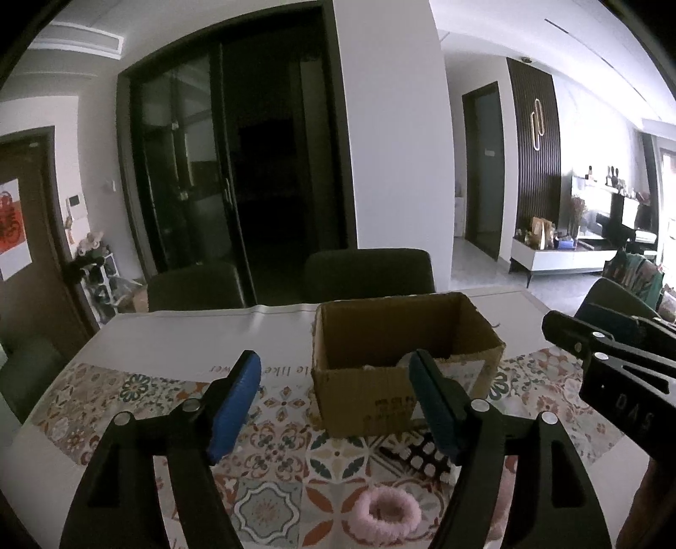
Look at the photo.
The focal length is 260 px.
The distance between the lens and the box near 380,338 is 16.6 inches.
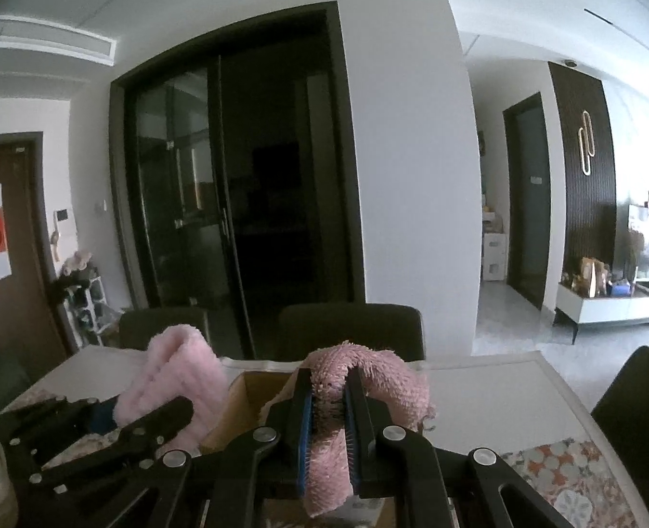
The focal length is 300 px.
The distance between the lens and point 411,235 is 54.1 inches.
